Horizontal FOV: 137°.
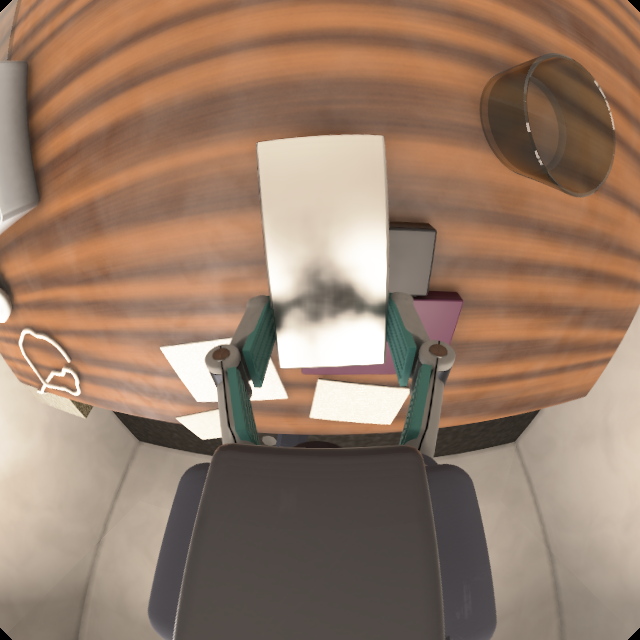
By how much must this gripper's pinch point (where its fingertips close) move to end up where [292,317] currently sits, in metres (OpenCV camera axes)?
(-0.019, -0.004, -0.001)

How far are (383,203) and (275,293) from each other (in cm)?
6.7

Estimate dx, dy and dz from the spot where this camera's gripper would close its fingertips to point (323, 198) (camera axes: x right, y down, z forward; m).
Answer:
(-0.004, -0.057, -0.024)

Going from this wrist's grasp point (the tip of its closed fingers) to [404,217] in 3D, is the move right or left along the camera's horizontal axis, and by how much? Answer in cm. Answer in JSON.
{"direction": "right", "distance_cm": 5.2}

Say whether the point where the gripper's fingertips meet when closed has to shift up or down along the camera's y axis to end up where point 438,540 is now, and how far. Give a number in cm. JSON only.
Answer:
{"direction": "down", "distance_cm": 3.9}

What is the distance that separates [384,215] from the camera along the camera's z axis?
115 millimetres

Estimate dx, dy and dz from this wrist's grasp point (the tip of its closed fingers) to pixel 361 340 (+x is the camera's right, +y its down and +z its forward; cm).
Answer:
(1.7, 0.8, 0.3)

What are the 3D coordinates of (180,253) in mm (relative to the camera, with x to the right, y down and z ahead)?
(-110, -53, 187)

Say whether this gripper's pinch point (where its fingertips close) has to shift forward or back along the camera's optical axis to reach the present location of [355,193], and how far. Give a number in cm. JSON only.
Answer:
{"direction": "back", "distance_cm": 2.5}

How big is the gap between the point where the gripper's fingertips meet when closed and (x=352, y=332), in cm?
1.2

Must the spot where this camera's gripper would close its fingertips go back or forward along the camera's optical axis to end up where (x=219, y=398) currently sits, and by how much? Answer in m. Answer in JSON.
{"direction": "back", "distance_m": 0.042}

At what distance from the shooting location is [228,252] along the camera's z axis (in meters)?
0.187

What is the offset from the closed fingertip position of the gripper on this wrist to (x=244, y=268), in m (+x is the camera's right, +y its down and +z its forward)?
(-0.062, -0.041, 0.058)

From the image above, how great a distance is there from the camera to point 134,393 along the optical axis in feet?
1.005

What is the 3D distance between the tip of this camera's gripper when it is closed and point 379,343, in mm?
29

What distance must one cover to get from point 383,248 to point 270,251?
53 mm

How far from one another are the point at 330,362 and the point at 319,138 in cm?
11.4

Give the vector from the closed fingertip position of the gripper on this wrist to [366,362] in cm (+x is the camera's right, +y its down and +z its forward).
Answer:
(2.0, 2.1, 0.8)

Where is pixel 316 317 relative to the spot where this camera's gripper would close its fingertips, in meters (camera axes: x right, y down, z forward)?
(-0.007, -0.004, -0.002)

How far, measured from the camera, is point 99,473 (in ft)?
4.761
